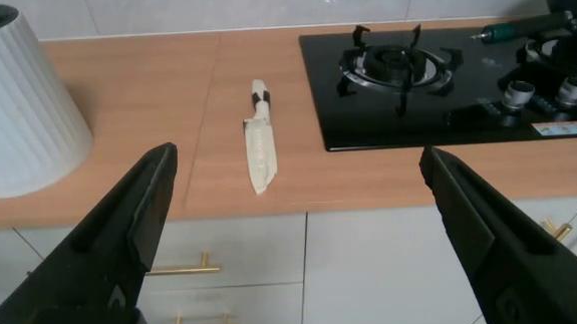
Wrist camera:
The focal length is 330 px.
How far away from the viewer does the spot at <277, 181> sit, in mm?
Estimated at 451 millimeters.
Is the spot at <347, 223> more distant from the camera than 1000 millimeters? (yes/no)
No.
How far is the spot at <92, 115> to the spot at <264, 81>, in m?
Estimated: 0.32 meters.
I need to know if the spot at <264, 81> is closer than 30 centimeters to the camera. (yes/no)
No.
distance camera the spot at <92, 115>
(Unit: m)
0.56 meters.
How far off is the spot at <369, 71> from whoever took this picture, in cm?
The camera is 65 centimeters from the spot at <369, 71>.
